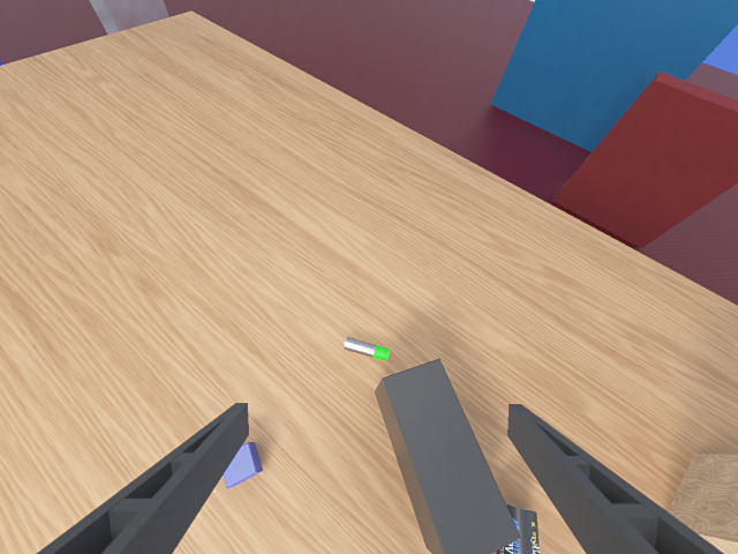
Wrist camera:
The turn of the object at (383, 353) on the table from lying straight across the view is 15 deg.
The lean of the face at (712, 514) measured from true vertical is 0 deg.
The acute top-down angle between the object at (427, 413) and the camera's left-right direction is 71 deg.
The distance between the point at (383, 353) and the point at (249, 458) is 15.6cm.
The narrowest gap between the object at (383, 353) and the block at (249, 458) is 12.2cm.
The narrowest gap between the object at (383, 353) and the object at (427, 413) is 2.5cm.
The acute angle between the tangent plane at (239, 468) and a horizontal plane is 0 deg.
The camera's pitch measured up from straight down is 31 deg.
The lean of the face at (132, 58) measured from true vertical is 90 deg.
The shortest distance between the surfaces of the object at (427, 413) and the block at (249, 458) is 12.1cm.
